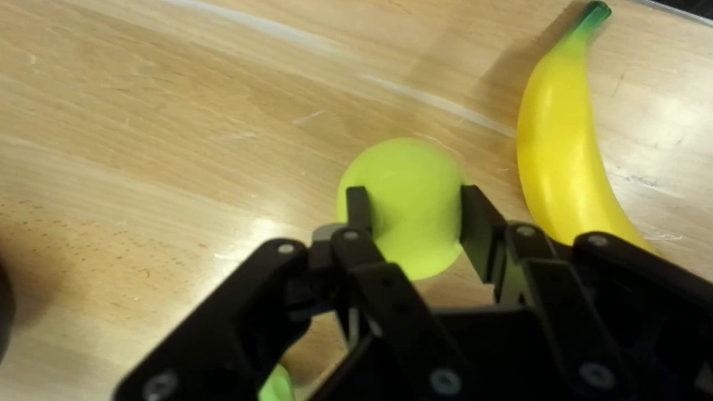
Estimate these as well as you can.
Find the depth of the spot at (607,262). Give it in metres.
Roughly 0.112 metres.
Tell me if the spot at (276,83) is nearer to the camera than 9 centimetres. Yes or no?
No.
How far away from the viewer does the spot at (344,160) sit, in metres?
0.220 metres.
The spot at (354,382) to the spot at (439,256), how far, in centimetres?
Around 9.8 centimetres.
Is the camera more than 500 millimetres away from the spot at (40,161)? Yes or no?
No.
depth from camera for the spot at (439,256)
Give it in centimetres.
It's about 16.7 centimetres away.
